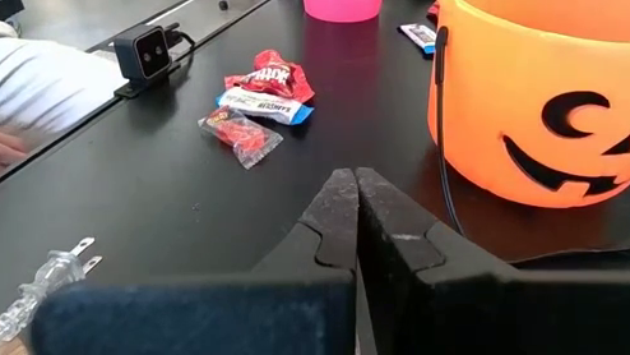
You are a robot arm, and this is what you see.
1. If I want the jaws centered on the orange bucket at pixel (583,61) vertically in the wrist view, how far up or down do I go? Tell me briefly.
12 mm up in the tool frame.
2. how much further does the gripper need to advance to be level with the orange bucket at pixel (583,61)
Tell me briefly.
109 mm ahead.
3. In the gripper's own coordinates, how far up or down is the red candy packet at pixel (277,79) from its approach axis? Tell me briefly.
Shift 45 mm down.
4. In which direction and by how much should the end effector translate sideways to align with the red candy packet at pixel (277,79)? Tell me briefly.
Something like 42 mm to the left.
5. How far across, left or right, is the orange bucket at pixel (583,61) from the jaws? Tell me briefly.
Approximately 127 mm to the right.
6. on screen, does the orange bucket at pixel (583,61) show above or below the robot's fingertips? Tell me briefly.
In the photo, the orange bucket at pixel (583,61) is above the robot's fingertips.
